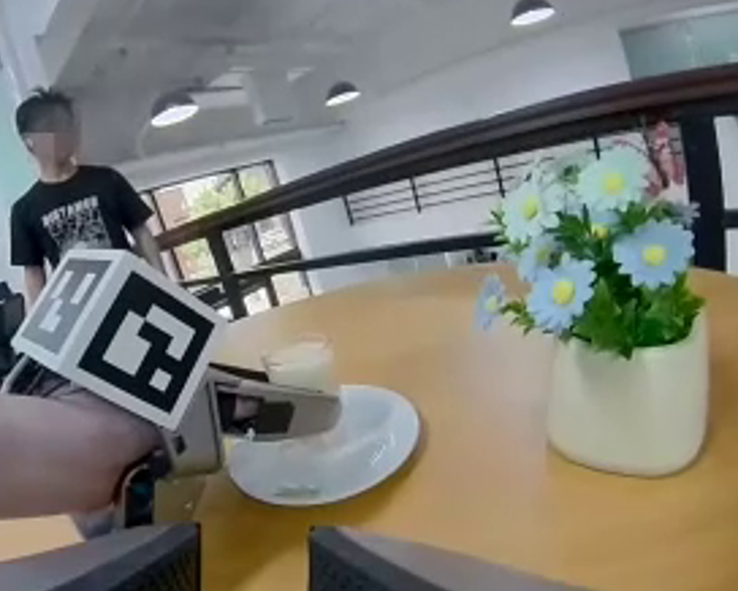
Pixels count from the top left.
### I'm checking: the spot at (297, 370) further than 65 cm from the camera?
No

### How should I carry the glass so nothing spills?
Keep it upright and move slowly

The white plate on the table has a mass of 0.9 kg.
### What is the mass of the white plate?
0.9 kg

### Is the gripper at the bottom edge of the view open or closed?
The gripper is open, with a gap between its two dark jaws.

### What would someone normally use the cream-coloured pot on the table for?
Holding flowers or plants

